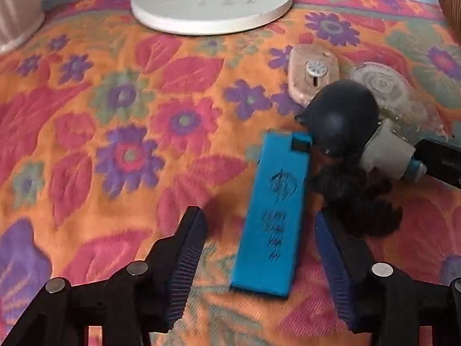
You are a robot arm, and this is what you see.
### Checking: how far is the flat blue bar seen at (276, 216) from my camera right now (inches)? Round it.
5

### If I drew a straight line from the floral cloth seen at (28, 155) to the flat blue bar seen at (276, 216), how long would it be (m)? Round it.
0.15

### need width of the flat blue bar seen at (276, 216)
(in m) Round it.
0.02

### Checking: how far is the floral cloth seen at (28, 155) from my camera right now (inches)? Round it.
5

